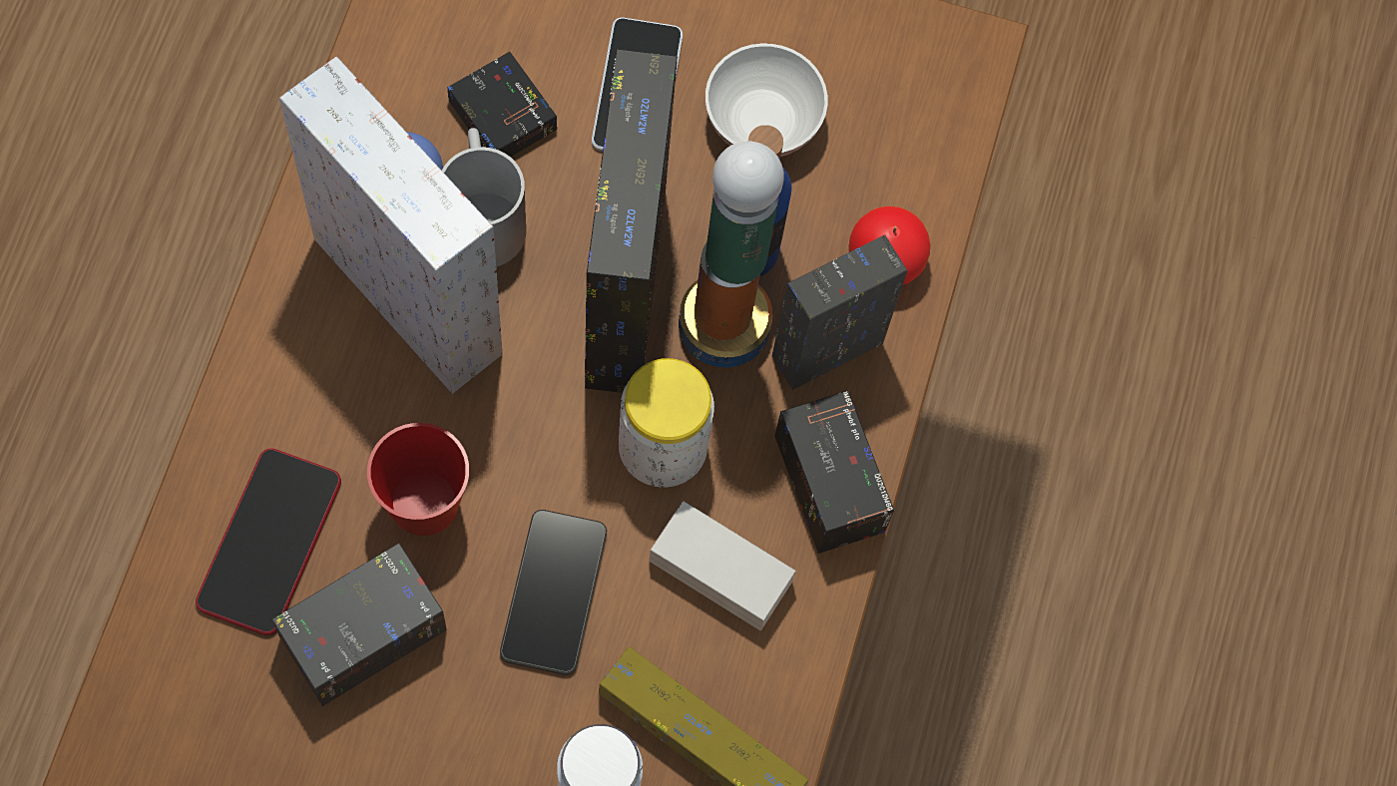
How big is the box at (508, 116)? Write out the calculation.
Physical span ≈ 8.8 cm
Edge pixels: (476, 71), (528, 144)
Span in the image = sqrt((528 - 476)^2 + (144 - 71)^2) = 90 px
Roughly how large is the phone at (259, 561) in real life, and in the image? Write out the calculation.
Physical span ≈ 15.9 cm
Edge pixels: (232, 623), (305, 460)
Span in the image = sqrt((305 - 232)^2 + (623 - 460)^2) = 179 px
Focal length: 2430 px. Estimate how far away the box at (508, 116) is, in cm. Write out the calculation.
Depth = focal length * physical span / span in the image = 2430 * 8.8 / 90 = 237.6 cm
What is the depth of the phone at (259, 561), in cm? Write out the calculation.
Depth = focal length * physical span / span in the image = 2430 * 15.9 / 179 = 215.8 cm
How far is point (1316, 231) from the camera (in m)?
3.251
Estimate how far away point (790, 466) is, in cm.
217.9
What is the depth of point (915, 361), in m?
2.244
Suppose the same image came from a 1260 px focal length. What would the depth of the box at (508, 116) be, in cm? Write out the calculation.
Depth = focal length * physical span / span in the image = 1260 * 8.8 / 90 = 123.2 cm
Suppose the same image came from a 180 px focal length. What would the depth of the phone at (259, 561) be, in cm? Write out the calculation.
Depth = focal length * physical span / span in the image = 180 * 15.9 / 179 = 16.0 cm
